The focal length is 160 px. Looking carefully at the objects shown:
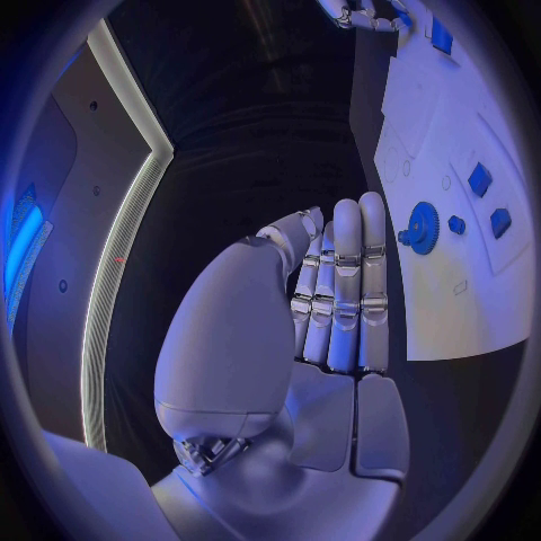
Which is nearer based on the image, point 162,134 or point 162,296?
point 162,296

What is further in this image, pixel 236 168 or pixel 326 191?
pixel 236 168

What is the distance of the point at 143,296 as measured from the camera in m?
0.81

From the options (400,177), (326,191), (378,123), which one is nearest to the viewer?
(400,177)

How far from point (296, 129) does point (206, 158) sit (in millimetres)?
734

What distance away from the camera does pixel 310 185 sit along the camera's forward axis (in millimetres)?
752

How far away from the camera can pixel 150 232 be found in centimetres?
97.2

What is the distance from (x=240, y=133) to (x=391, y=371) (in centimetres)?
138.8

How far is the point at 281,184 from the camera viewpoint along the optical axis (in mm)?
797

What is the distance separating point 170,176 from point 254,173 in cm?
92.3

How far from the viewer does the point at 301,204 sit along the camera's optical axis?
2.403ft

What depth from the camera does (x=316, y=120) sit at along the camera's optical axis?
2.807ft

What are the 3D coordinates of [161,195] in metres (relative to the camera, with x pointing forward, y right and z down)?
(1.092, -0.988, -0.539)

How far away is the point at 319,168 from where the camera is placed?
2.514 ft

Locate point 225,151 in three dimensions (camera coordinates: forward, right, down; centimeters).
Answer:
(100.7, -35.5, -73.4)

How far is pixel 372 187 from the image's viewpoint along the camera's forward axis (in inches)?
13.07

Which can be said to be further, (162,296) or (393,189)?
(162,296)

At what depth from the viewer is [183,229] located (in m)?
0.89

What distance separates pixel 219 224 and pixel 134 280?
77.8cm

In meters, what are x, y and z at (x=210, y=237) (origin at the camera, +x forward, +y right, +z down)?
(0.813, -0.351, -0.152)

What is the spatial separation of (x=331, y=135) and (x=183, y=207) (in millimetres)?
1095

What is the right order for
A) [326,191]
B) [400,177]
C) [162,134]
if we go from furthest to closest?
[162,134] → [326,191] → [400,177]

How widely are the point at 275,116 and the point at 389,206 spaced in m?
1.09
